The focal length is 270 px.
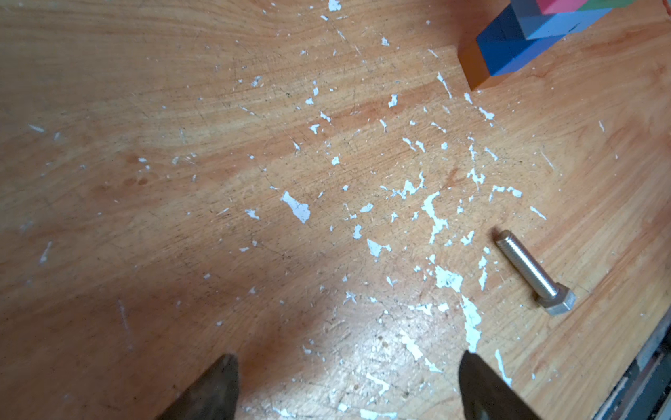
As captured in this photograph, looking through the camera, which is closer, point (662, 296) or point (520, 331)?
point (520, 331)

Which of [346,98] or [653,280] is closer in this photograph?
[346,98]

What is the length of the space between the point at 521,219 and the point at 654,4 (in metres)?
0.451

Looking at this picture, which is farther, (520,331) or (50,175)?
(520,331)

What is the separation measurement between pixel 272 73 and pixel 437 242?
148 mm

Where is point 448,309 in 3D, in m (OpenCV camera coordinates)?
(0.075, 0.062, 0.177)

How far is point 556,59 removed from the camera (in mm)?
270

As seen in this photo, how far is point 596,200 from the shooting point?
0.822ft

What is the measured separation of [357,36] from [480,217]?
15.3 centimetres

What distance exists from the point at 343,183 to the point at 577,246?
221mm

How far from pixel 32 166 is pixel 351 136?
0.155 m

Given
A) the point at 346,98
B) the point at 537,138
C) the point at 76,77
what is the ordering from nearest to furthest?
the point at 76,77 → the point at 346,98 → the point at 537,138

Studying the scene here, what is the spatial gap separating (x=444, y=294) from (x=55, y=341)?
0.652 ft

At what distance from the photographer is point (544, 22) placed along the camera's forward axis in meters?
0.156

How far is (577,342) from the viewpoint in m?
0.209

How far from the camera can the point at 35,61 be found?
0.433 ft

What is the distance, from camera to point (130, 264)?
0.129m

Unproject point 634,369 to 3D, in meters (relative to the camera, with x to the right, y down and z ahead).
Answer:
(0.263, 0.131, 0.227)

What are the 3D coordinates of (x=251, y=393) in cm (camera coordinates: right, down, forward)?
(-4.1, 8.4, 13.4)

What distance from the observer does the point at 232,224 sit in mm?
146

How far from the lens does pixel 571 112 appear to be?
262 millimetres

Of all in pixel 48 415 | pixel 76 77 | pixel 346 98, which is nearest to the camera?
pixel 48 415

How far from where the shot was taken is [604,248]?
0.791 feet
